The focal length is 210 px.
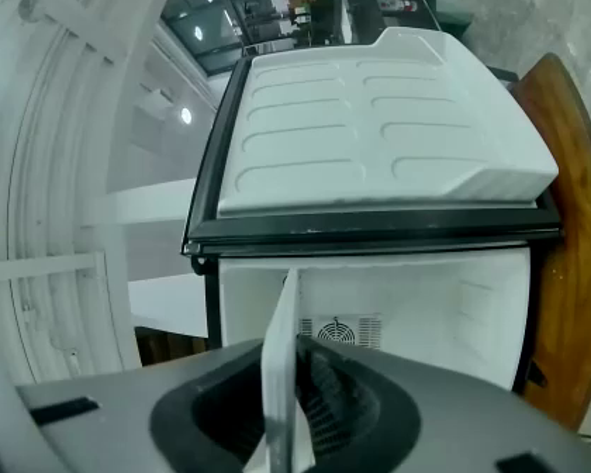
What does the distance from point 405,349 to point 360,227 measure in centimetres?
39.7

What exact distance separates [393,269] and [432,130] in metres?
0.291

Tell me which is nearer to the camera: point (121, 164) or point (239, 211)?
point (239, 211)

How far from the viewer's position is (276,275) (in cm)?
46.6

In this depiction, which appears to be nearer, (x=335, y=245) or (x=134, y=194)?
(x=335, y=245)

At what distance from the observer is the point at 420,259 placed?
0.793 feet

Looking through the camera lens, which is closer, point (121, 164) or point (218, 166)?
point (218, 166)

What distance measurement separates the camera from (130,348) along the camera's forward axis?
4.674 ft

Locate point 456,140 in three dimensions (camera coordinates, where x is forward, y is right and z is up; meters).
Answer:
(0.239, 0.221, 0.131)

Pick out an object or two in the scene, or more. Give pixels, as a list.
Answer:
- shelf (279,421)

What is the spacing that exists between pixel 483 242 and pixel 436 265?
0.261 meters

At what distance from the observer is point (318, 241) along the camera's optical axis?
207mm

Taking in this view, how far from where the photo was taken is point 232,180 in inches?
10.07

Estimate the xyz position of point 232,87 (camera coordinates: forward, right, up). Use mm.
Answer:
(321, -108, 262)

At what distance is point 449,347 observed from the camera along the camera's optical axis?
0.390 m

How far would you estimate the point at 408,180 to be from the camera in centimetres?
22.5

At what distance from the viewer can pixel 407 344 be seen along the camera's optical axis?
1.387 feet

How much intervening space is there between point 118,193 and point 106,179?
245 mm
